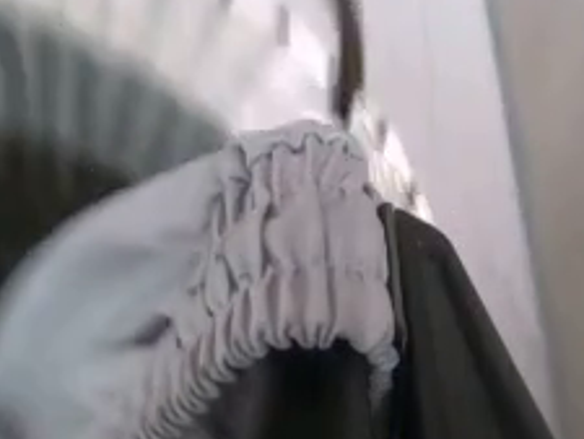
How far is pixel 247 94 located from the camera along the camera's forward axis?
0.511m

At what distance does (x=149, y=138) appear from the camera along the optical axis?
0.629 m

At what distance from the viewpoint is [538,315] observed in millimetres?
1057

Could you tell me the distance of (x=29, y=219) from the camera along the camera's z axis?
0.752m

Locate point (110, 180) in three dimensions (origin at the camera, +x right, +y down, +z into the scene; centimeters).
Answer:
(-15.4, -3.2, 71.0)

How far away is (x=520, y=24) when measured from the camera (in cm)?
114.3

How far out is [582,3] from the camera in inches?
41.82

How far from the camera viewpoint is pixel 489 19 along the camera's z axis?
1.189m

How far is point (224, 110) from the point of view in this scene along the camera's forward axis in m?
0.542

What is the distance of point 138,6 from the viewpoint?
0.500 metres
